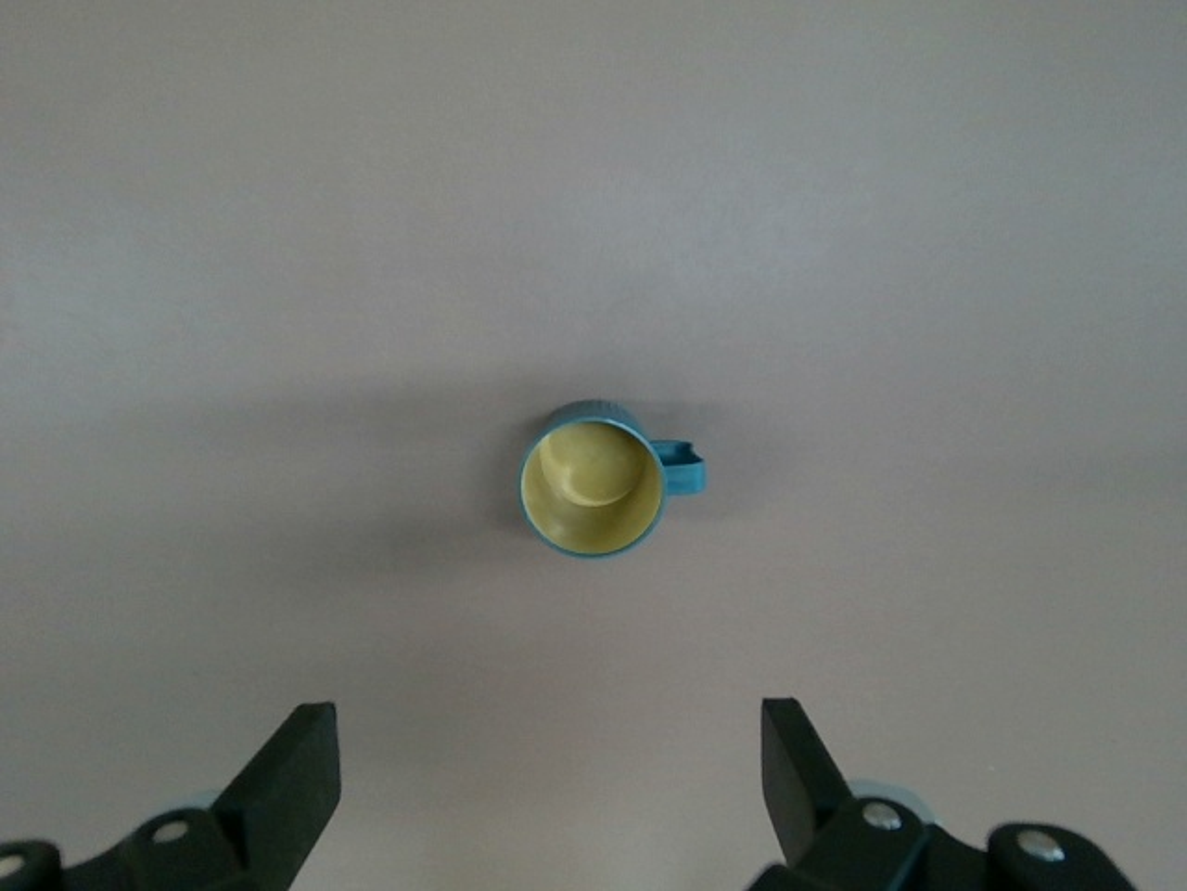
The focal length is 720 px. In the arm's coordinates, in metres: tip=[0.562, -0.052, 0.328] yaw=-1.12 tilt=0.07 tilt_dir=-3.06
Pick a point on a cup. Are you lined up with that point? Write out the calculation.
Cup: at (594, 489)
Spot straight below the gripper: (589, 448)
Error right in the image ≈ 0.003 m
Error up in the image ≈ -0.028 m
Image right, in the arm's axes = (cos(yaw), sin(yaw)) = (cos(-1.12), sin(-1.12)) = (0.436, -0.900)
Image up, in the arm's axes = (-sin(yaw), cos(yaw)) = (0.900, 0.436)
Move = error right × image right + error up × image up = 0.003 × (0.436, -0.900) + (-0.028) × (0.900, 0.436) = (-0.024, -0.015) m
Target = tip + move = (0.562, -0.052) + (-0.024, -0.015) = (0.538, -0.067) m
Length of the move = √((-0.024)² + (-0.015)²) = 0.028 m
Lined up (within 0.02 m)? 0.028 ≥ 0.02, so no
